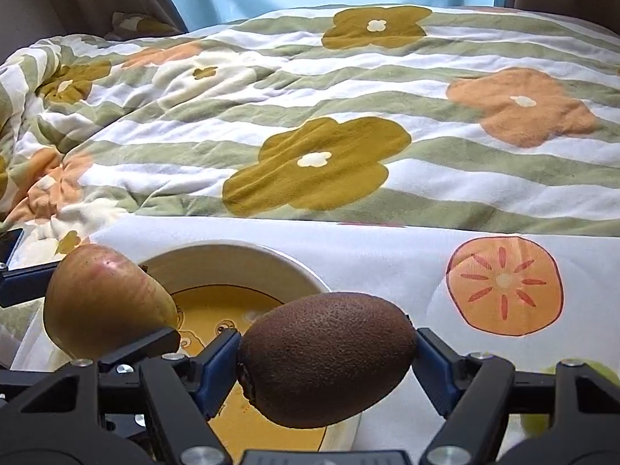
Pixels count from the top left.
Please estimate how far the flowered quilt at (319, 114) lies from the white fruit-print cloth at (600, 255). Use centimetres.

Approximately 57.3 centimetres

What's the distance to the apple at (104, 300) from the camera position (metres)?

Approximately 0.169 metres

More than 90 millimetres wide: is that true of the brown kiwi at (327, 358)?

No

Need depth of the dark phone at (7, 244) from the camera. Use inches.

Approximately 25.6 inches

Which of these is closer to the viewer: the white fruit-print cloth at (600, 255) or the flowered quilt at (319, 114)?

The white fruit-print cloth

